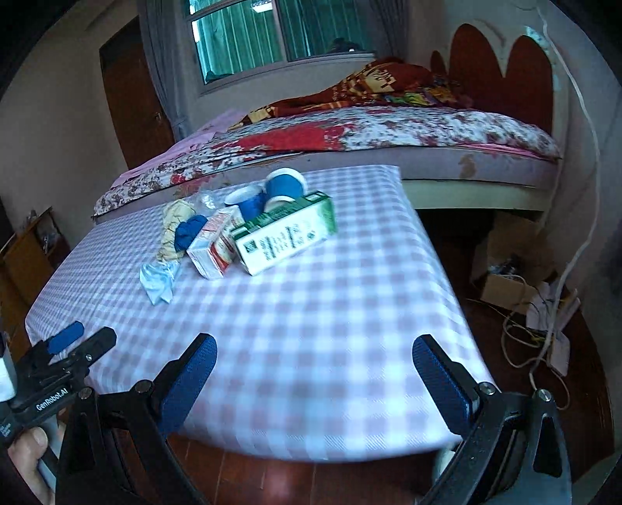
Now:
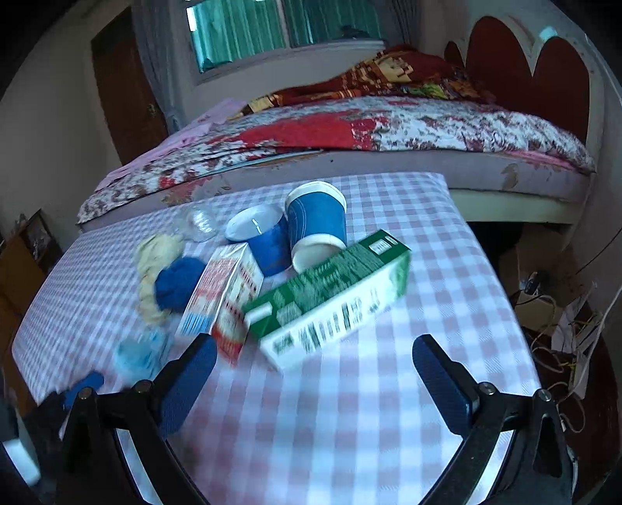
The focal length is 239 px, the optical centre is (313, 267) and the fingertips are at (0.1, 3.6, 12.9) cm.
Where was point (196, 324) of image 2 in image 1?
[201, 245]
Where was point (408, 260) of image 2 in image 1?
[330, 205]
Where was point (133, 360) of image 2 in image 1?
[154, 275]
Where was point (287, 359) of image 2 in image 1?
[254, 261]
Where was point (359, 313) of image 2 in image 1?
[300, 237]
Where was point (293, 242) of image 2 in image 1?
[265, 202]
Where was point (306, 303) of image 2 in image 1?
[265, 224]
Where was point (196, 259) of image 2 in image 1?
[204, 217]
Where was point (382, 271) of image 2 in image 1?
[311, 208]
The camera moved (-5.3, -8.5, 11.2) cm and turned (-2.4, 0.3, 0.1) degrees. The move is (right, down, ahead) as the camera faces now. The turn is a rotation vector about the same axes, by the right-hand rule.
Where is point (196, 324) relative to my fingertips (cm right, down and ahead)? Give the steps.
Same point in image 1: (201, 245)
Lens distortion: too large to triangulate
Depth ≈ 16.2 cm
Right of the camera ≈ -8.9 cm
Down from the camera ≈ 4.3 cm
From the fingertips = (right, down, depth) - fingertips = (-8.9, 4.3, 16.2) - (0.1, 3.6, 12.9) = (-9.0, 0.7, 3.3) cm
Between the fingers? no
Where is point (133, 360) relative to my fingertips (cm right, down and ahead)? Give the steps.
Same point in image 1: (154, 275)
Lens distortion: too large to triangulate
Depth ≈ 16.3 cm
Right of the camera ≈ -16.8 cm
Down from the camera ≈ 8.6 cm
From the fingertips = (right, down, depth) - fingertips = (-16.8, 8.6, 16.3) - (0.1, 3.6, 12.9) = (-16.9, 5.0, 3.4) cm
Between the fingers? no
